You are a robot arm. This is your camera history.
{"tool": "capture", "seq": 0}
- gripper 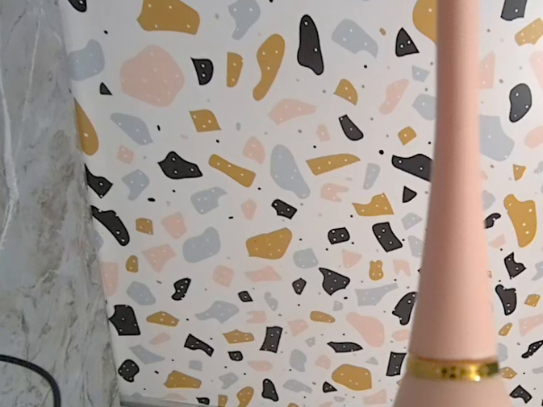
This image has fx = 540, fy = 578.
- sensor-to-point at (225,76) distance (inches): 23.8
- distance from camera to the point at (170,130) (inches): 25.5
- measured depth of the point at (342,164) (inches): 24.8
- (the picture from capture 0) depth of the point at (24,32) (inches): 20.1
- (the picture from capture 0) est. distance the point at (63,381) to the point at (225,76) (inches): 13.7
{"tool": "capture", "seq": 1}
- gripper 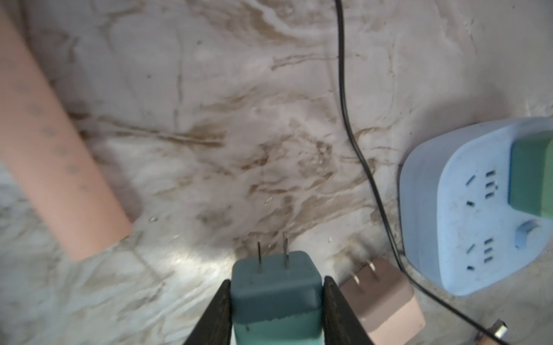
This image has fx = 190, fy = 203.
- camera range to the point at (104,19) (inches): 3.4
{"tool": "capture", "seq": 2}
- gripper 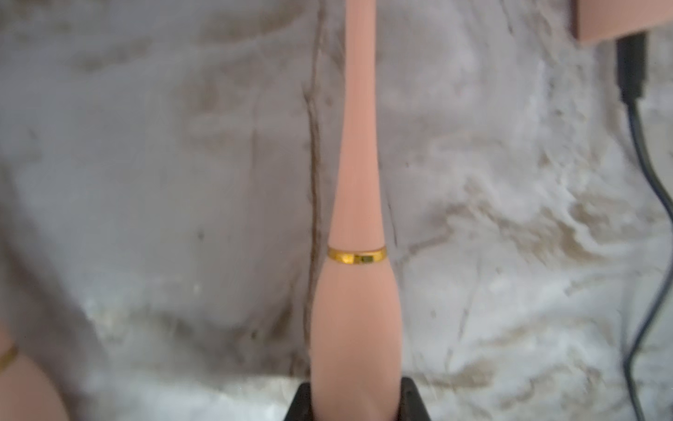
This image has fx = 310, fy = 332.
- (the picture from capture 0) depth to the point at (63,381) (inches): 25.7
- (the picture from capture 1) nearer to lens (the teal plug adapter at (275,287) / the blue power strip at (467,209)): teal plug adapter
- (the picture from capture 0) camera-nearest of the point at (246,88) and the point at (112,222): point at (246,88)
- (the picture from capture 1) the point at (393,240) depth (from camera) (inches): 5.4
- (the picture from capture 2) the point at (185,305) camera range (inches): 3.4
